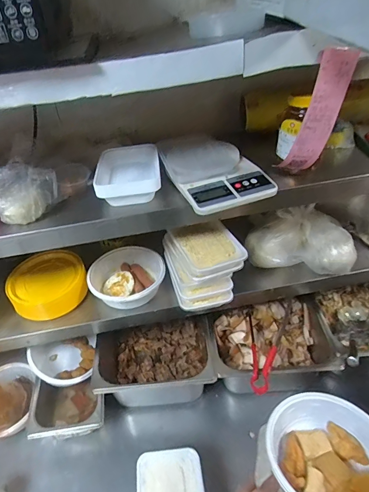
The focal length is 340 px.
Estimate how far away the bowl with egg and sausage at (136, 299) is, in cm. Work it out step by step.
Opposite edges: (86, 276), (165, 276)
Actual size ~ 18.0 cm
Size in the image = 165 - 86 = 79 px
Distance = focal length * actual size / size in the image = 340 * 18.0 / 79 = 77.5 cm
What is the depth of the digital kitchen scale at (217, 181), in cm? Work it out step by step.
Opposite edges: (157, 144), (277, 193)
Actual size ~ 24.4 cm
Size in the image = sqrt((277 - 157)**2 + (193 - 144)**2) = 130 px
Distance = focal length * actual size / size in the image = 340 * 24.4 / 130 = 63.8 cm
